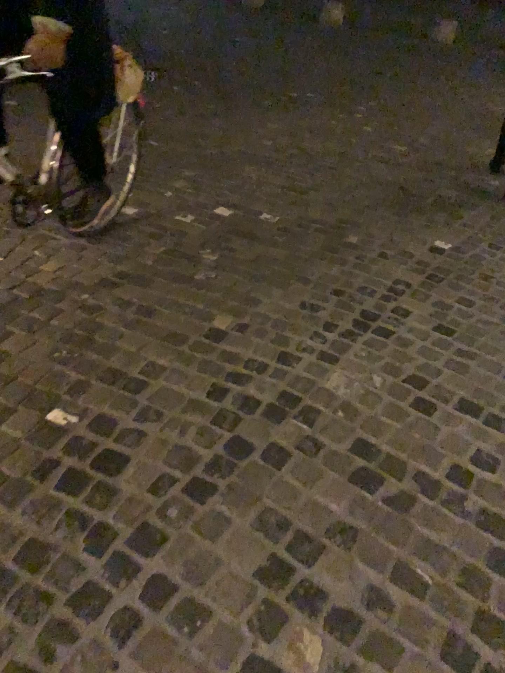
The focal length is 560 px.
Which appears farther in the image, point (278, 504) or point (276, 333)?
point (276, 333)

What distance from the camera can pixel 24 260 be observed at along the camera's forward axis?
8.34 feet

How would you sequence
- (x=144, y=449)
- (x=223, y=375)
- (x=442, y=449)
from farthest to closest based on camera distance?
1. (x=223, y=375)
2. (x=442, y=449)
3. (x=144, y=449)

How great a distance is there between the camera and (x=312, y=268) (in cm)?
281

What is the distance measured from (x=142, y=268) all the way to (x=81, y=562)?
1529 mm

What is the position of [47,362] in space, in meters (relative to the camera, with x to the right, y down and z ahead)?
(-0.71, 0.12, 1.93)

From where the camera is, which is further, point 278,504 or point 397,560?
point 278,504

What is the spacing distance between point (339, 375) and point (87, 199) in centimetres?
174

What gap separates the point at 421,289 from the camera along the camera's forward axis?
2756mm

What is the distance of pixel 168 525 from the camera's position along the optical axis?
4.74 feet

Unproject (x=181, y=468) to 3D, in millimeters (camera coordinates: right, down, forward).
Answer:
(-202, 400, 1615)

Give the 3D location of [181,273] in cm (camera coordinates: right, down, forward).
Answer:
(-33, -26, 261)

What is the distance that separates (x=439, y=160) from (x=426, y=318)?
2743 mm

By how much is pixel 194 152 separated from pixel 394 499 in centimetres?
335

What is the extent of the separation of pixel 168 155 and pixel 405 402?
114 inches

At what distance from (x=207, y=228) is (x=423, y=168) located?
2.29 m

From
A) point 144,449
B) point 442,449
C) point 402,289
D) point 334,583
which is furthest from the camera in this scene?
point 402,289

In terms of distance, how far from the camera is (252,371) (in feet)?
6.72

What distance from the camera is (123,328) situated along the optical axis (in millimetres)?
2168

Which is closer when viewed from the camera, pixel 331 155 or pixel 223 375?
pixel 223 375

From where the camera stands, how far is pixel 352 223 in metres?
3.38

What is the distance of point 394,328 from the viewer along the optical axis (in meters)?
2.41

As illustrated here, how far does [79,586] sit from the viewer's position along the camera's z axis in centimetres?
128
